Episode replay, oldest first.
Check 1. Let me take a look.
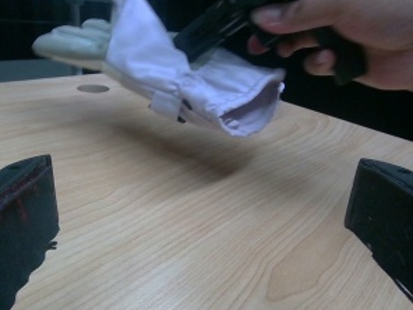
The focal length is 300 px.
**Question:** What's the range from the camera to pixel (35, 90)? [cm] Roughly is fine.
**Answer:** 42 cm

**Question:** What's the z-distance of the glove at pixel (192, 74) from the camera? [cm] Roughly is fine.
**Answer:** 25 cm

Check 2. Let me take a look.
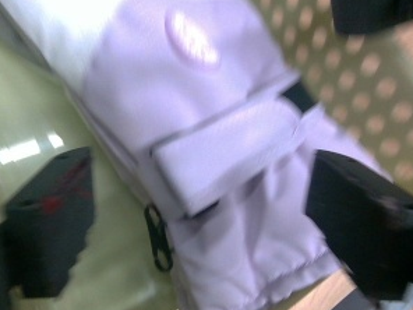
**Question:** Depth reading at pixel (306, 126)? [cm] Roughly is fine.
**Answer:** 13 cm

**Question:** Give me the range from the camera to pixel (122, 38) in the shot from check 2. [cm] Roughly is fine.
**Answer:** 11 cm

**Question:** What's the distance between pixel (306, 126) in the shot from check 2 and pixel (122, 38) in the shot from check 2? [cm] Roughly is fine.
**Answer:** 8 cm

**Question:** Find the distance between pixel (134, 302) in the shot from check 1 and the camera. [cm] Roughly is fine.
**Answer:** 15 cm

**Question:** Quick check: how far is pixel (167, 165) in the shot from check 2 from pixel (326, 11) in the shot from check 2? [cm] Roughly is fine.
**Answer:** 14 cm

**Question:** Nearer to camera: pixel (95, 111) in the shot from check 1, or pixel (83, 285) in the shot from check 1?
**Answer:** pixel (83, 285) in the shot from check 1

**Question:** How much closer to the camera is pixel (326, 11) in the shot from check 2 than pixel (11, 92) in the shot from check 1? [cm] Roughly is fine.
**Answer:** 22 cm

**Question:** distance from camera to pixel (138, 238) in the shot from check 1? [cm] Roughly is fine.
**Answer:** 19 cm

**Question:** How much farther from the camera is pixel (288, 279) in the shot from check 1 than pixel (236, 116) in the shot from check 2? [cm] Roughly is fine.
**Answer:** 7 cm

